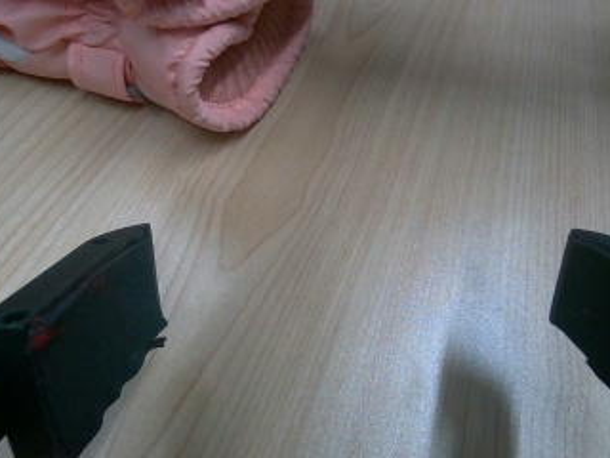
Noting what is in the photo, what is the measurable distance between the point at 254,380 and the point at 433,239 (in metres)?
0.069

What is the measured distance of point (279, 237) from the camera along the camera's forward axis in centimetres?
12.7

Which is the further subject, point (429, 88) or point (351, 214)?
point (429, 88)

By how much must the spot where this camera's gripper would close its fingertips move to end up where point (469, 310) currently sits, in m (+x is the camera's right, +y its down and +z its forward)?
(0.034, 0.016, 0.003)

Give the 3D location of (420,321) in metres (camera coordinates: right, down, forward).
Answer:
(0.032, 0.026, 0.114)

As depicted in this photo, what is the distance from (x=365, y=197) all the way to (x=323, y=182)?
0.015 metres

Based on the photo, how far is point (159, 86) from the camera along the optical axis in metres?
0.130

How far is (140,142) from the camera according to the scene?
0.147m

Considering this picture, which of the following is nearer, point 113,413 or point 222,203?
point 113,413

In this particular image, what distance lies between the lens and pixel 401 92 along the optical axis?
16.9 centimetres

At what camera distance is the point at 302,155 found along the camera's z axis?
147mm

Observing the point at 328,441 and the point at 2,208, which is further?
the point at 2,208

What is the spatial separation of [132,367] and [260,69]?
121 millimetres

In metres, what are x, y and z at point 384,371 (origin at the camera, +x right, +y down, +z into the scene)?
(0.021, 0.037, 0.106)

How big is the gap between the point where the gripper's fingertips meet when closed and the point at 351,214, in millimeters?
24

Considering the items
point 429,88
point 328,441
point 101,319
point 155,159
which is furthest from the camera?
point 429,88

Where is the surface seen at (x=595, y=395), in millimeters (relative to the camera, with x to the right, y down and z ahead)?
(76, 44, 105)

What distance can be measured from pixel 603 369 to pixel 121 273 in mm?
90

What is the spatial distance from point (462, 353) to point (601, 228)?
7.2cm

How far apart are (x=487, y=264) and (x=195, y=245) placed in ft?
0.291

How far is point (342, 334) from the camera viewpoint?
11.1 cm

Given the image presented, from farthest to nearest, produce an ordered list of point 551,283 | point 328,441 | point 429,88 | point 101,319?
point 429,88, point 551,283, point 328,441, point 101,319

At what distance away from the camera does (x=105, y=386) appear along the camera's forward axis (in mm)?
71

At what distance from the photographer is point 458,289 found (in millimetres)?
120

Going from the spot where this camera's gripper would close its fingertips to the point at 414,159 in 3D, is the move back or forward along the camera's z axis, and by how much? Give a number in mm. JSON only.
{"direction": "forward", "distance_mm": 35}

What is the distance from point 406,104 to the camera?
0.542ft

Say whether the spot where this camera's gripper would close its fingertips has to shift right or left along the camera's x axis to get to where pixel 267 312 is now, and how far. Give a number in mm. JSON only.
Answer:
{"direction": "left", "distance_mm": 23}
